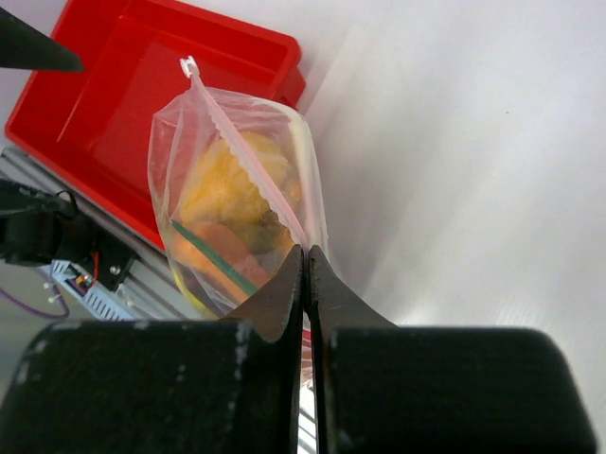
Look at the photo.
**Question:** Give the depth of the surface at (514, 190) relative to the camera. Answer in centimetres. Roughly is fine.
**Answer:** Approximately 40 cm

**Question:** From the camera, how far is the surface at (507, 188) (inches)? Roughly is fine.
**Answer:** Approximately 16 in

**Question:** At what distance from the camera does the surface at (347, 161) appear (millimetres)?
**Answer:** Approximately 466 mm

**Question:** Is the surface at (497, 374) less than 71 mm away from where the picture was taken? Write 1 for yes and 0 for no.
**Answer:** 1

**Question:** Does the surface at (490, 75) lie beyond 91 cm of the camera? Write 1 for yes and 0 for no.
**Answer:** 0

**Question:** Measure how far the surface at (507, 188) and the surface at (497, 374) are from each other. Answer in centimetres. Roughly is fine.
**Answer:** Approximately 42 cm

